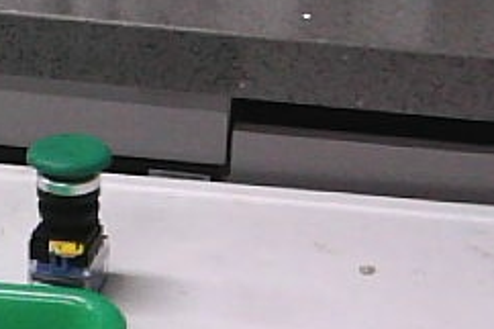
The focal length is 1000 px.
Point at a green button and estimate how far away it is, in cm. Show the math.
Location: (64, 156)
Edges: (27, 157), (111, 157)
Apparent size = 111 - 27 = 84 px
Physical size ≈ 3.8 cm
Depth = focal length * physical size / apparent size = 1000 * 3.8 / 84 = 45.2 cm
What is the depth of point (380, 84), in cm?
59.0
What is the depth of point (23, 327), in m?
0.45
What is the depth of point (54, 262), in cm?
47.5
